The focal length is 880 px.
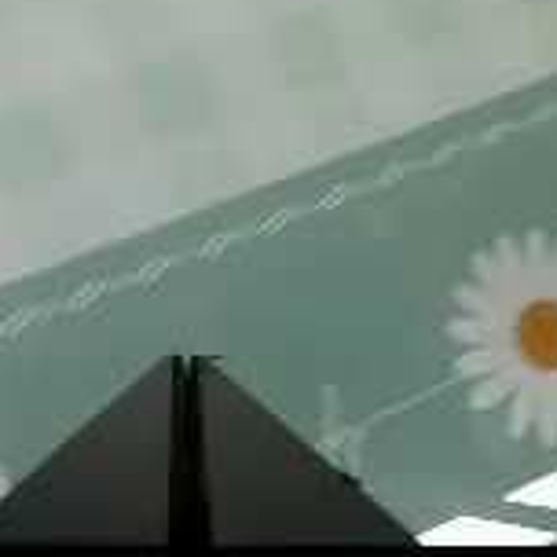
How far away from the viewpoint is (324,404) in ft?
1.46

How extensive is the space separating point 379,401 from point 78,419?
154 millimetres

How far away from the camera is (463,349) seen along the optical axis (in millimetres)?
479

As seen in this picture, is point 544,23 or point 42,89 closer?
point 42,89

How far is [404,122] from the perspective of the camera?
47.3 centimetres

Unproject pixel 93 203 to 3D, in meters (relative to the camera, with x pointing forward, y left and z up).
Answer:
(0.405, 0.086, 0.035)

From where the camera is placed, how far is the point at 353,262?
1.497 ft

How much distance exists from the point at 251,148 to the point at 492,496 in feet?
0.74

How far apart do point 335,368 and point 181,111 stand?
0.15 meters

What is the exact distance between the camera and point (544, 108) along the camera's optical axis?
1.677 ft

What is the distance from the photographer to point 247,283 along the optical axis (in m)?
0.43

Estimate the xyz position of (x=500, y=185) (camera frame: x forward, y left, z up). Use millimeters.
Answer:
(495, -121, 52)

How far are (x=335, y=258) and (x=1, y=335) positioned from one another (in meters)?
0.17

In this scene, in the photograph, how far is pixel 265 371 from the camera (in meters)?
0.43

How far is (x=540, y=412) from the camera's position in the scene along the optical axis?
1.624 ft

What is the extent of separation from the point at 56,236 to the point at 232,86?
0.382 ft

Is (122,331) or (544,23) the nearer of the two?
(122,331)

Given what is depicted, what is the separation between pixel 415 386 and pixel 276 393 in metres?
0.08

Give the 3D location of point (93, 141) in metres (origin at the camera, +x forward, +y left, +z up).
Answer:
(0.405, 0.086, 0.064)

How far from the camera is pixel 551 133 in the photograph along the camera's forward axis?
0.51 metres
